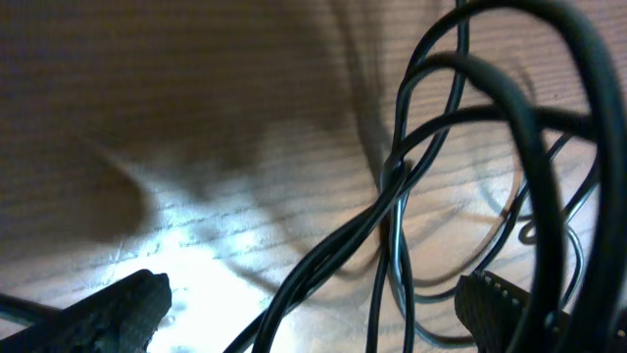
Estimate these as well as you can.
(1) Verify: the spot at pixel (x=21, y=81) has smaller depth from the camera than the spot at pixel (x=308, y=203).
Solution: Yes.
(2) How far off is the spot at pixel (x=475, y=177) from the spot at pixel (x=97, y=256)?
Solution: Approximately 18.4 cm.
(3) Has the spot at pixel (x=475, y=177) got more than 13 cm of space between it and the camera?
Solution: Yes.
